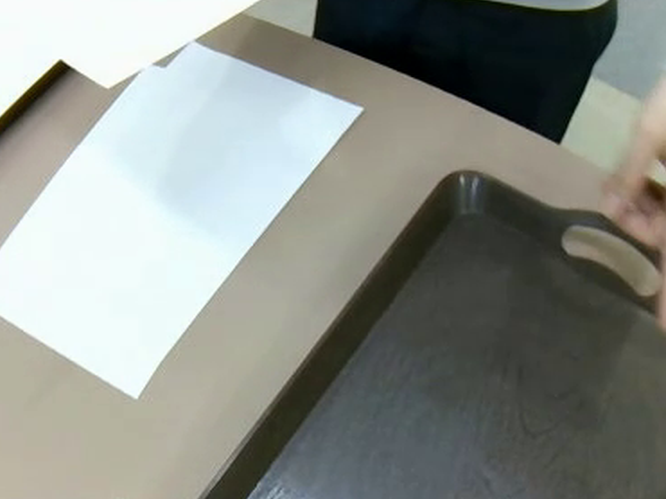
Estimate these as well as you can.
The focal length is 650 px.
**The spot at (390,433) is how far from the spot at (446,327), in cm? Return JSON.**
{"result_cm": 8.8}

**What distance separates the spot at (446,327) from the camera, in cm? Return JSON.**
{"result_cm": 46.2}

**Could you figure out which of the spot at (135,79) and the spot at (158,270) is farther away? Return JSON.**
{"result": "spot at (135,79)"}

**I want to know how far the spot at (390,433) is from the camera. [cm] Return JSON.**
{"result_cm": 42.6}

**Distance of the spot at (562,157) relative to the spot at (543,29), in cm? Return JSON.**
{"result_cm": 19.2}

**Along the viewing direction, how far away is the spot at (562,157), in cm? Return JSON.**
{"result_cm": 53.4}

